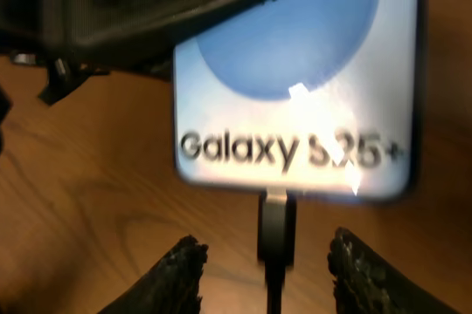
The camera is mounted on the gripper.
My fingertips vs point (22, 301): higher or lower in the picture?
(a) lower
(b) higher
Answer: b
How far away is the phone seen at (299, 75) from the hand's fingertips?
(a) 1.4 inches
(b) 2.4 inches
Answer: b
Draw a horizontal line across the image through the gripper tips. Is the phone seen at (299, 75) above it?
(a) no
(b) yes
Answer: b
